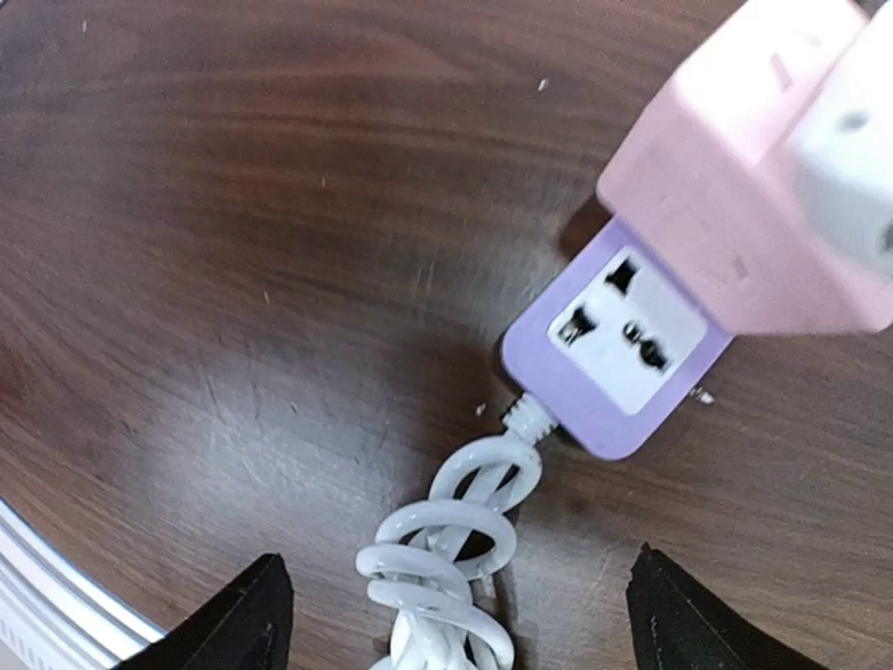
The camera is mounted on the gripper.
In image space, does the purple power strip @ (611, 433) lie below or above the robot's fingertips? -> above
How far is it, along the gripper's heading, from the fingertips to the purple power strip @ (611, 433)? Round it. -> 0.04 m
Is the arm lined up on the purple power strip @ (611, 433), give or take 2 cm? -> nope
